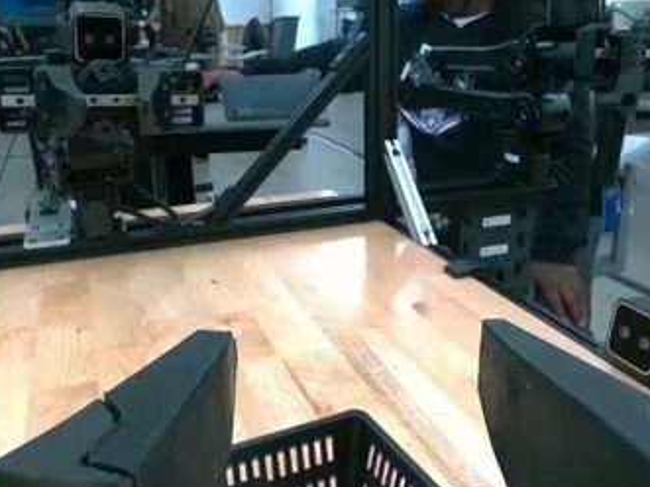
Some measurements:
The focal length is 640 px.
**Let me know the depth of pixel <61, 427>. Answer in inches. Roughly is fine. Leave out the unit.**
3

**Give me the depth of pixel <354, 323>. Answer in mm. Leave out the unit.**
564

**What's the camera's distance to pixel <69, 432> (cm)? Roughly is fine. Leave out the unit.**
7

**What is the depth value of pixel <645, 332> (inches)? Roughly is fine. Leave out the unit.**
18

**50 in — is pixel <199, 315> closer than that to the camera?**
yes

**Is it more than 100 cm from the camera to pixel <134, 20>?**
no

